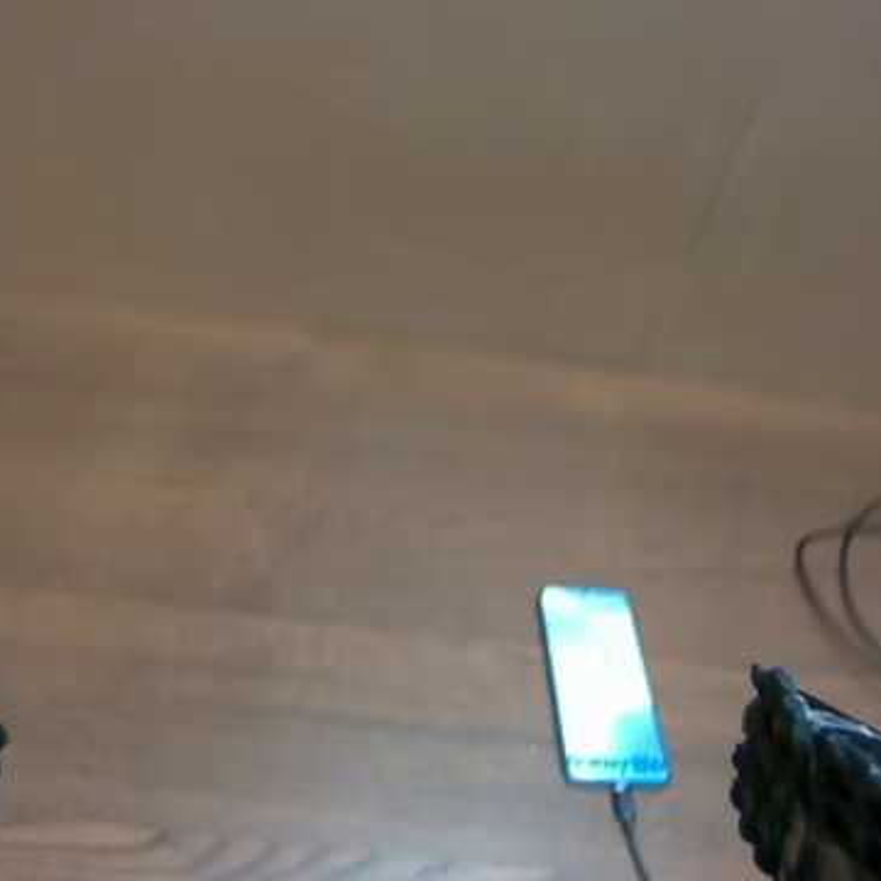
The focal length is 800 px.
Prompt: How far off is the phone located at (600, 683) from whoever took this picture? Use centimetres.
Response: About 59.9 centimetres from the camera.

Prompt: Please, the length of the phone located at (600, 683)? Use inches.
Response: Approximately 6.2 inches.

